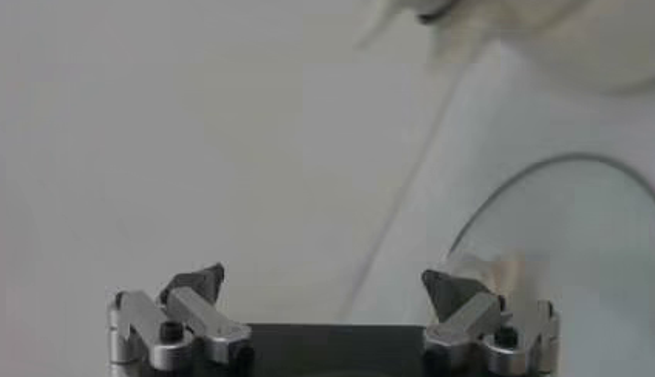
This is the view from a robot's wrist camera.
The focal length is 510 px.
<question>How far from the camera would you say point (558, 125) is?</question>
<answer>The depth is 0.44 meters.</answer>
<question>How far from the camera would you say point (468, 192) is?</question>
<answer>The depth is 0.55 meters.</answer>
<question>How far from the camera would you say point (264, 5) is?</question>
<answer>The depth is 0.67 meters.</answer>
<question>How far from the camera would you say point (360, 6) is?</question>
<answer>The depth is 0.67 meters.</answer>
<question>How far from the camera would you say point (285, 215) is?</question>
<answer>The depth is 0.72 meters.</answer>
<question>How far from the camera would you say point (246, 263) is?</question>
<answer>The depth is 0.73 meters.</answer>
